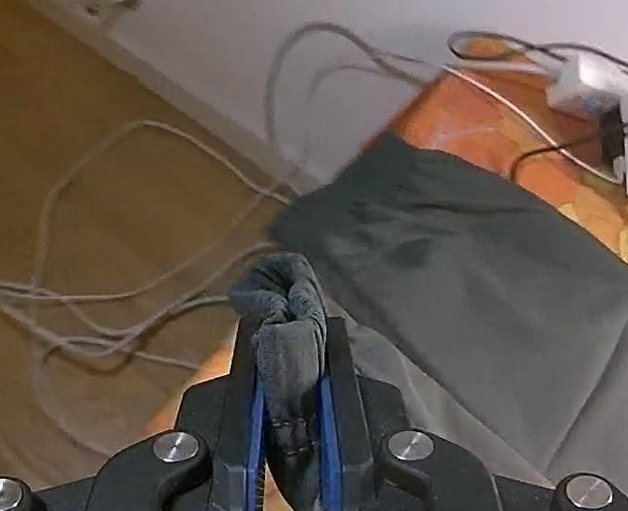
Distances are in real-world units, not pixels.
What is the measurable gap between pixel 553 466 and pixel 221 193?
0.564 m

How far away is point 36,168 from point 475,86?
54.3 cm

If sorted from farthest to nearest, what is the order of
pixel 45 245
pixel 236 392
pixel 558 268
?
pixel 45 245 > pixel 558 268 > pixel 236 392

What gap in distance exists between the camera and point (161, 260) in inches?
25.86

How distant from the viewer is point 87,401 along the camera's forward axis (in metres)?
0.542

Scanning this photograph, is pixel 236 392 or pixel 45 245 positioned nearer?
pixel 236 392

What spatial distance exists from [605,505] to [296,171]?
2.320 feet

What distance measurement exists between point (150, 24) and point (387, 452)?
770mm

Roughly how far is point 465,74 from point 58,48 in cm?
65.3

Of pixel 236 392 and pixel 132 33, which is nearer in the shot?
pixel 236 392

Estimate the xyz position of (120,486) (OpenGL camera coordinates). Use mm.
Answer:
(-25, -31, -69)

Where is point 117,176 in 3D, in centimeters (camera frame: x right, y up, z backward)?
(-25.0, 9.7, -69.7)

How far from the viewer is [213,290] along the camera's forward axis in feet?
2.153

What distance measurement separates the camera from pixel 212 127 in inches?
30.45

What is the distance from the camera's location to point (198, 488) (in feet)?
0.245

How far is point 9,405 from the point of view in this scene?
1.683 ft

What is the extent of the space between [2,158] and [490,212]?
0.617 metres

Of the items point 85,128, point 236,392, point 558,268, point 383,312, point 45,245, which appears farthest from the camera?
point 85,128

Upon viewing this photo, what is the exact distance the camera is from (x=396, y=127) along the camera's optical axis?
37.3 centimetres

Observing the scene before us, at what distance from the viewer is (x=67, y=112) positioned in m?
0.728

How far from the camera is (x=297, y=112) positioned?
0.693 m

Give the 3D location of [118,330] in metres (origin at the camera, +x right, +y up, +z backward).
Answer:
(-0.209, -0.085, -0.593)

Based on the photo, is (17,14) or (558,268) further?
(17,14)
